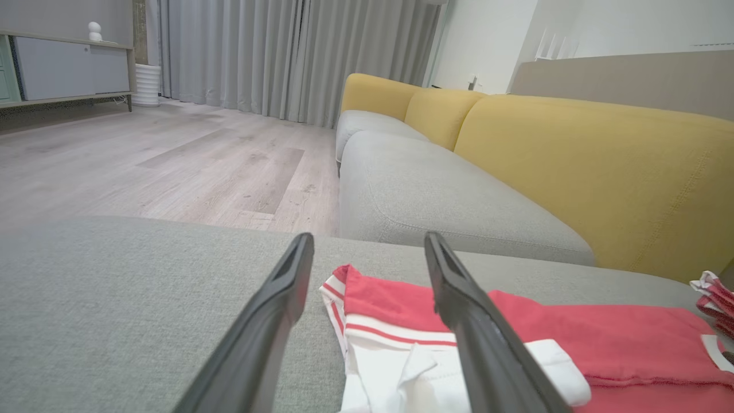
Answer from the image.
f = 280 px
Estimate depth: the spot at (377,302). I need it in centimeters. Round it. 21
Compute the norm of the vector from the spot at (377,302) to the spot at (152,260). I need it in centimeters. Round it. 21
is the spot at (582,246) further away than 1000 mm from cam No
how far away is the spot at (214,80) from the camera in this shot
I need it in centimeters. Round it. 312
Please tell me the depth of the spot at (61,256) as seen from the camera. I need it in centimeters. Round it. 24
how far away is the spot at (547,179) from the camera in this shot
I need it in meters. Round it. 0.88
